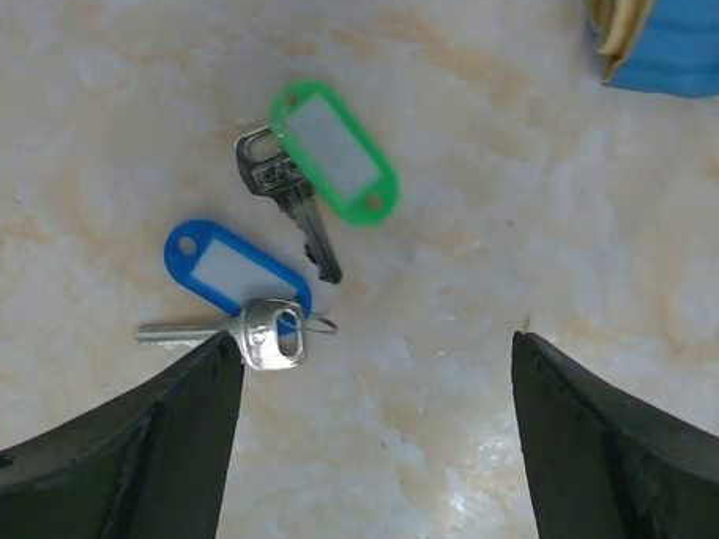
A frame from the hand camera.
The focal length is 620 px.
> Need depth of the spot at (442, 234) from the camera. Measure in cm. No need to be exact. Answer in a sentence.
It's roughly 20cm from the lens.
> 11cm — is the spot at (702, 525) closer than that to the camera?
yes
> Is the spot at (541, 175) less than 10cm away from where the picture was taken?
no
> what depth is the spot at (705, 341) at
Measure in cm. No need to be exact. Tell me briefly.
Depth: 21cm.
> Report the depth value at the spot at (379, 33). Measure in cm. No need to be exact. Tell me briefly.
Depth: 19cm.
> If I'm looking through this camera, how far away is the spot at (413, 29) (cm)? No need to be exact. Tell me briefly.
Around 19cm.
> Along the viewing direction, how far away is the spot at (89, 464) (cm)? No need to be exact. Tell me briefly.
Maybe 7cm.
